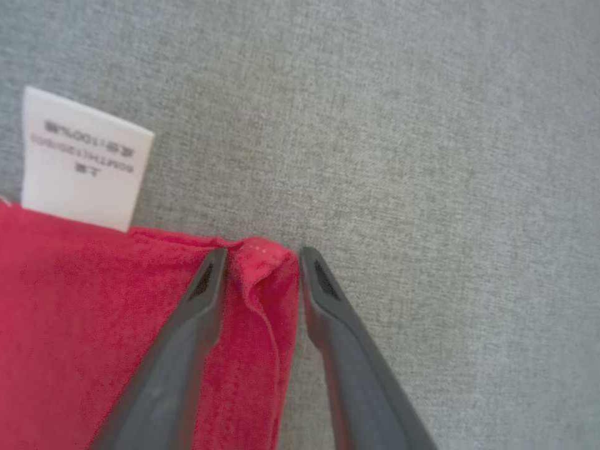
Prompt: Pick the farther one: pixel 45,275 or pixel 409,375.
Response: pixel 409,375

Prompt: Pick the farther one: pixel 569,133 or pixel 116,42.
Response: pixel 569,133

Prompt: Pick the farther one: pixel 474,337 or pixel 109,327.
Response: pixel 474,337

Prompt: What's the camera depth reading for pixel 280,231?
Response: 10.3 cm

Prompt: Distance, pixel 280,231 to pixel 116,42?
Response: 7.8 cm

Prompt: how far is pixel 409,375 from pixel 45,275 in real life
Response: 12.6 cm

